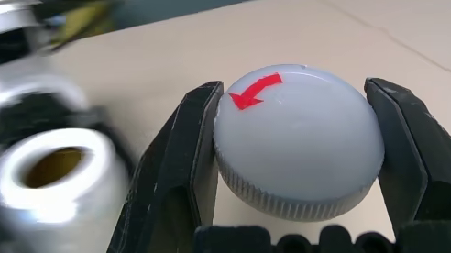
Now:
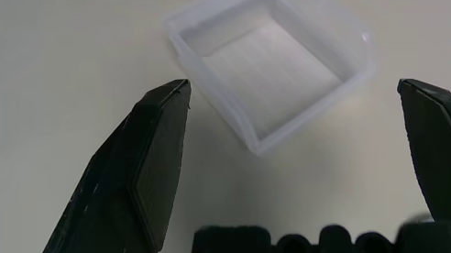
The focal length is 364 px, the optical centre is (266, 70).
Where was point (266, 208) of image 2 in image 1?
out of view
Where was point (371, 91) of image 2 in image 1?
out of view
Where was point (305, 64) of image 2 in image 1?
out of view
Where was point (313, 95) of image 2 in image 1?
out of view
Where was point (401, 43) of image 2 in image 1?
out of view
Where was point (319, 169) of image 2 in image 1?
out of view
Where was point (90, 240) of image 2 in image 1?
on the gripper
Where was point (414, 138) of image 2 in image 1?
on the gripper
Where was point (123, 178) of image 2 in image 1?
on the gripper
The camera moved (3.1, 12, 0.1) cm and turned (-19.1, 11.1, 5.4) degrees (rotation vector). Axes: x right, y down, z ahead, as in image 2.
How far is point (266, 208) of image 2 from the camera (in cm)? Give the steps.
In image 1: out of view, so can't triangulate
Depth by eye ≈ 20.9 cm
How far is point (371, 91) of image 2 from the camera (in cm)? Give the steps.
In image 1: out of view, so can't triangulate
Depth by eye ≈ 26.2 cm
